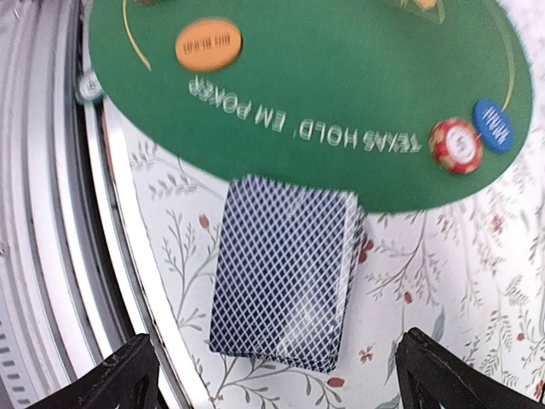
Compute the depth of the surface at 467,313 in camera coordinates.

About 0.17 metres.

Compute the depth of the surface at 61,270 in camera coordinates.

About 0.15 metres.

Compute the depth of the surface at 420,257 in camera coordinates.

About 0.17 metres.

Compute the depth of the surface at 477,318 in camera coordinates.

About 0.17 metres.

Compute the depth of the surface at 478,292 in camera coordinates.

About 0.17 metres.

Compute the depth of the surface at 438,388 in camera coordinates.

About 0.07 metres.

